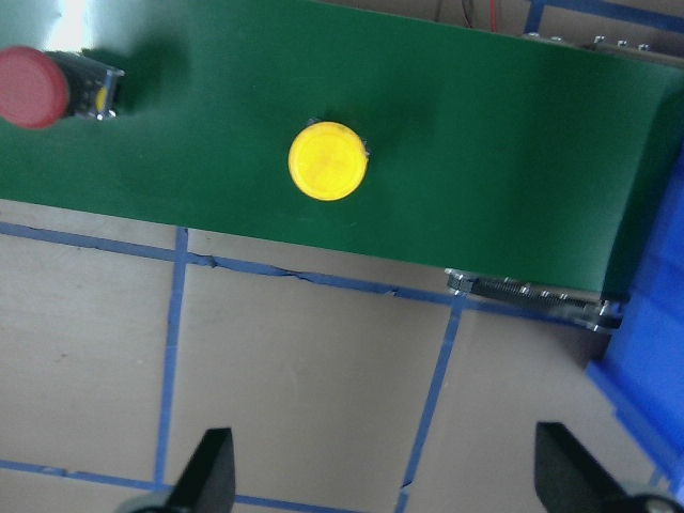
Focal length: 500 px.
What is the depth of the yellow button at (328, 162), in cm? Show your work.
Physical size ≈ 4.3 cm
Endpoints: (328, 122), (328, 200)
Apparent size = 200 - 122 = 78 px
Distance from the camera = focal length · physical size / apparent size = 500 · 4.3 / 78 = 27.6 cm
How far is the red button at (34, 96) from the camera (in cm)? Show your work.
Physical size ≈ 4.0 cm
Endpoints: (34, 49), (34, 128)
Apparent size = 128 - 49 = 79 px
Distance from the camera = focal length · physical size / apparent size = 500 · 4.0 / 79 = 25.3 cm
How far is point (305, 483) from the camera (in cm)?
48.3
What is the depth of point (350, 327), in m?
0.43
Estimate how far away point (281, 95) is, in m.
0.30
